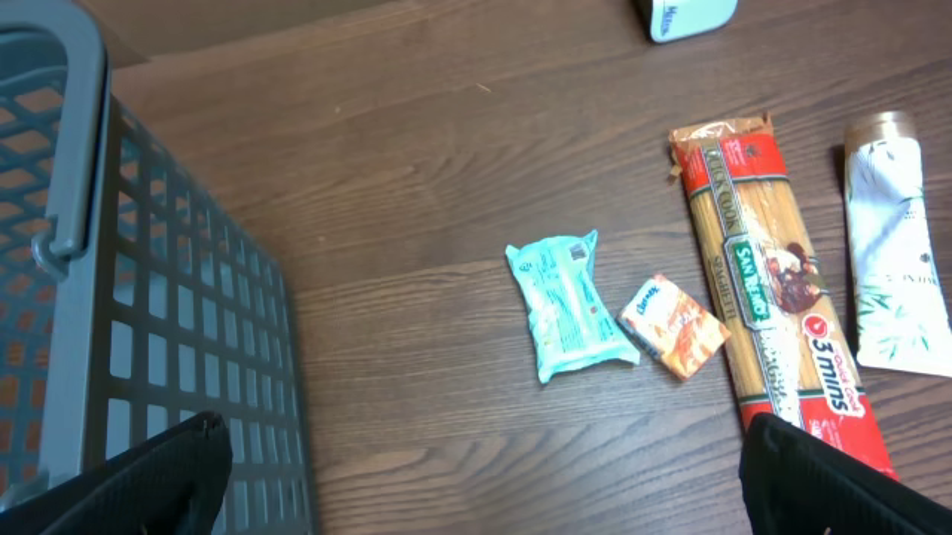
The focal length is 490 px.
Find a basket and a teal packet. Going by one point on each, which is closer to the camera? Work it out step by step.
Basket: pixel (146, 318), depth ≈ 23.8 cm
Teal packet: pixel (580, 341), depth ≈ 39.1 cm
Comparison: 23.8 < 39.1
Closer: basket
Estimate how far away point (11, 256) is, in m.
0.39
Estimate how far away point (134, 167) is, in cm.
26.1
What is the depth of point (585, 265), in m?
0.41
